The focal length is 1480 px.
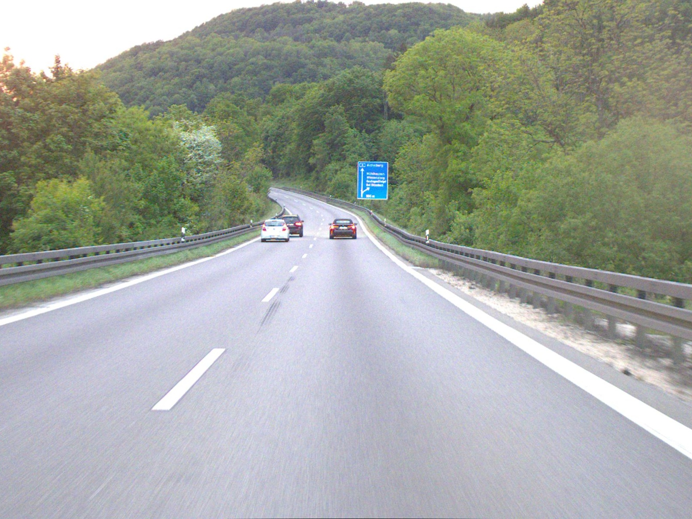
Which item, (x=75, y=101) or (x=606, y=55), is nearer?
(x=75, y=101)

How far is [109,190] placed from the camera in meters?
55.2

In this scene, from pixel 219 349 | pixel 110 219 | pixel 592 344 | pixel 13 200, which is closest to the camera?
pixel 219 349

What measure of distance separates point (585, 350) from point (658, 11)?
64.1 metres

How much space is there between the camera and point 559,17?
3066 inches

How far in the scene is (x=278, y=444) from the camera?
10.6 metres

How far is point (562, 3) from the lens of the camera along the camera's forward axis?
76893mm

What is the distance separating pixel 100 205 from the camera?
5501 centimetres

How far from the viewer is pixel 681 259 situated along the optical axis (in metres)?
60.9

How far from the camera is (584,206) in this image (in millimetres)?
65058

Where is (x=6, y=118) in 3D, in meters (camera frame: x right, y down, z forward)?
(-16.12, -6.65, 70.42)

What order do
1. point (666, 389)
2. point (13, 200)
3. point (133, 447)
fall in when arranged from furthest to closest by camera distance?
point (13, 200) → point (666, 389) → point (133, 447)

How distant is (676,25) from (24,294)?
57145mm

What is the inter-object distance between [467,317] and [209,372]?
992 centimetres

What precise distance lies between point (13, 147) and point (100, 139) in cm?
777

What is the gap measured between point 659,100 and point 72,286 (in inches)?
1854

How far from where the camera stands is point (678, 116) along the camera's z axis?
248 ft

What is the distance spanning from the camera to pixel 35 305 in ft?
88.9

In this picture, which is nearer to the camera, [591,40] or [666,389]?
[666,389]

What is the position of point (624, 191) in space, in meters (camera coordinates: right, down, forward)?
(11.49, -2.78, 61.05)

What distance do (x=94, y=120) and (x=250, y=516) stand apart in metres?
66.8

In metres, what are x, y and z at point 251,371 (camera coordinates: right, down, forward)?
(-1.01, 1.19, 15.79)
